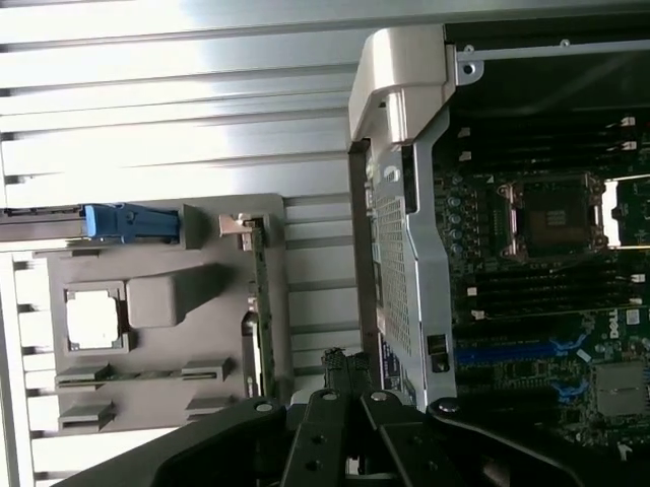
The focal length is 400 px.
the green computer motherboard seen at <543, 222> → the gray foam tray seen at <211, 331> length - 31.5 cm
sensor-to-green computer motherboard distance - 35.3 cm
